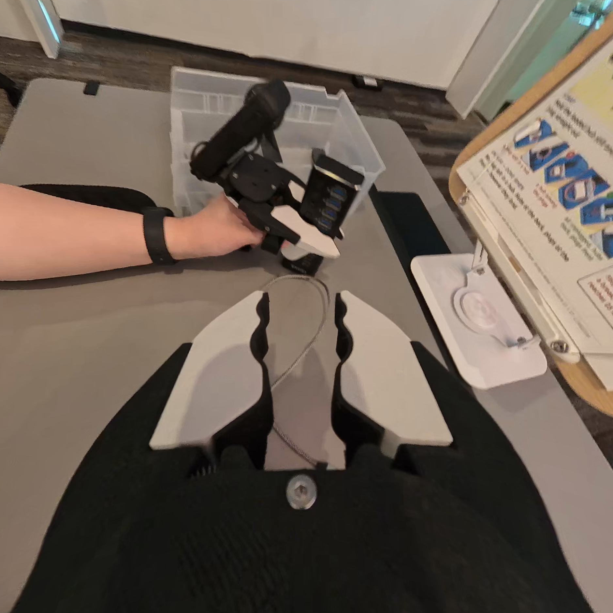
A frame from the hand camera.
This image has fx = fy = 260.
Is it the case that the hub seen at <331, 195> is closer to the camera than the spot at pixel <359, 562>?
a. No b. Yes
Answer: a. No
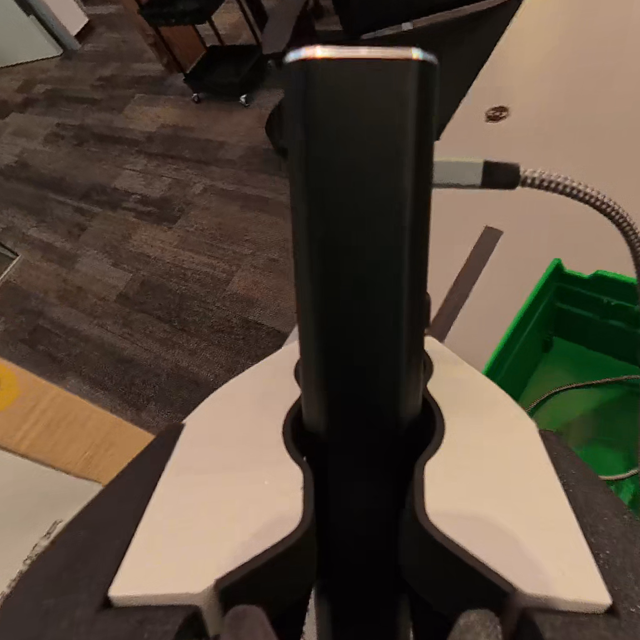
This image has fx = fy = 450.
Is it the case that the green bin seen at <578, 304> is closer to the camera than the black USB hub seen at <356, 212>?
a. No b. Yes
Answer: a. No
